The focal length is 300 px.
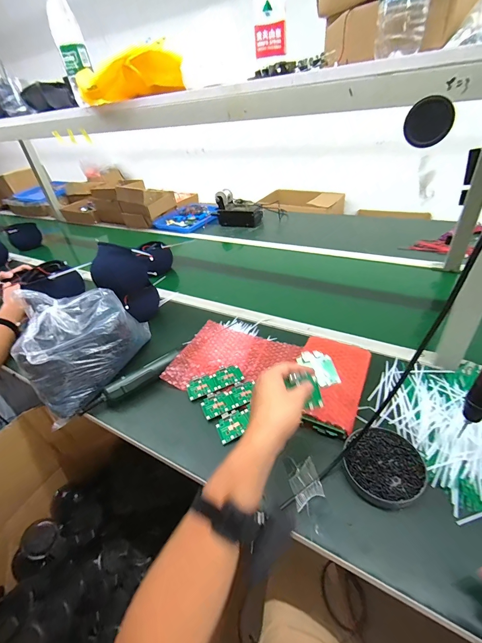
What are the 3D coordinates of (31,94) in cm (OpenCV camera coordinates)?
(-69.8, -75.6, 99.1)

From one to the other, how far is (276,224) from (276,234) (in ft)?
0.17

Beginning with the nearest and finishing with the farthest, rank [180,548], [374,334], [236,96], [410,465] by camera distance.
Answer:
[180,548] < [410,465] < [236,96] < [374,334]

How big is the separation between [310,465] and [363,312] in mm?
579

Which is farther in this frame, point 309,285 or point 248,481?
point 309,285

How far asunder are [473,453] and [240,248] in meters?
1.23

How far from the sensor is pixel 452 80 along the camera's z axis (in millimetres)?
406

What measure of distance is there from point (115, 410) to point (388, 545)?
1.686 feet

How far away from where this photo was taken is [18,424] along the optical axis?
2.529ft

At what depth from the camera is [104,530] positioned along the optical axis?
2.825 feet

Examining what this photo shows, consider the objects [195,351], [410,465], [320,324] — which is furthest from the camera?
[320,324]

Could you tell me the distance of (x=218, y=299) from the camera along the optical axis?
3.783 ft

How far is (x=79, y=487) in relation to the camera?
90.6cm

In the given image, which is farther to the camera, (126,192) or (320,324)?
(126,192)

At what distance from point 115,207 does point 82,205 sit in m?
0.42

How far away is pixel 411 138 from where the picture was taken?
1.485 feet

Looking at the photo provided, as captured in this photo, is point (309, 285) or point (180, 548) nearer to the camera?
point (180, 548)

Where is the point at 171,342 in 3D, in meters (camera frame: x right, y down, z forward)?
(-0.184, 0.055, 0.788)

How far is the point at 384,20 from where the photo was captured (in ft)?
1.43

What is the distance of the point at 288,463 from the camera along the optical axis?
48.6 centimetres

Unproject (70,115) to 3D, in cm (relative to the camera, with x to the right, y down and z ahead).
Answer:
(-43.6, -52.7, 76.2)

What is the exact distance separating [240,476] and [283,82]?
0.60m

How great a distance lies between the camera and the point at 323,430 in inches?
20.36
